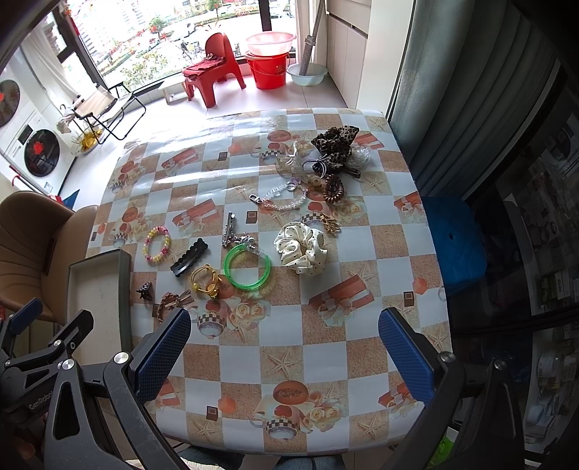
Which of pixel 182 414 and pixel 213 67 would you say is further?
pixel 213 67

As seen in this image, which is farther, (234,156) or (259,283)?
(234,156)

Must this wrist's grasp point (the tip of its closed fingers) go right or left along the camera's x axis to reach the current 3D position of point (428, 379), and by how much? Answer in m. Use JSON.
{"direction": "right", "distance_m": 0.052}

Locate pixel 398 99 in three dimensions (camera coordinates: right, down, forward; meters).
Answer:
(0.280, -0.357, 0.399)

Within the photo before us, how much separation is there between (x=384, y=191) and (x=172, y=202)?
1.444 ft

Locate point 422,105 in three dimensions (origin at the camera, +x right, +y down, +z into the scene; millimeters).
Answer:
(300, -307, 338)

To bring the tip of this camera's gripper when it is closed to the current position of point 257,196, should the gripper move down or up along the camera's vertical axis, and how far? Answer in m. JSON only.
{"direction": "up", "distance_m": 0.131}

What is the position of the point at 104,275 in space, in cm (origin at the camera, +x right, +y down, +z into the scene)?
(-39.7, 6.2, 37.2)

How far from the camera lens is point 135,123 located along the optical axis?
1.508 metres

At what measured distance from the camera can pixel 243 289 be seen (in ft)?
1.154

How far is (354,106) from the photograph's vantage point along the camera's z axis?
108.6 cm

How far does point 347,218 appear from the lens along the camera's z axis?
1.267 ft

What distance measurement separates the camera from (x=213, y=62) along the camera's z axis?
1229 millimetres

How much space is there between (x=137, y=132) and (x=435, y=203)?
2.148 meters

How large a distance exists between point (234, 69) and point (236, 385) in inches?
75.49

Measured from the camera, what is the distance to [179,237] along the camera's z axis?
397 mm

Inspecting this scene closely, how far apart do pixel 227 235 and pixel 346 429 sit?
0.387 metres

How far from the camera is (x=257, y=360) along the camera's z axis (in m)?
0.310

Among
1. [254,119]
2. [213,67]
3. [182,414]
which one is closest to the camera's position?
[182,414]

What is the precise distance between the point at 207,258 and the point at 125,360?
1.057 ft

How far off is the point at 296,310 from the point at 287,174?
0.261 metres

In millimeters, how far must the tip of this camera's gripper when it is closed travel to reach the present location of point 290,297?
219

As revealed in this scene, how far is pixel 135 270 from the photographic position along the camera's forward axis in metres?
0.378

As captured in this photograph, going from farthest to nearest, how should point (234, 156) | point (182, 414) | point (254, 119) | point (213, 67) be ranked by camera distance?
point (213, 67), point (254, 119), point (234, 156), point (182, 414)

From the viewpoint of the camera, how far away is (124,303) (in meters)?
0.336

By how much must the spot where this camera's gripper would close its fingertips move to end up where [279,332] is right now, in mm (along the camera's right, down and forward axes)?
(-7, 94, 195)
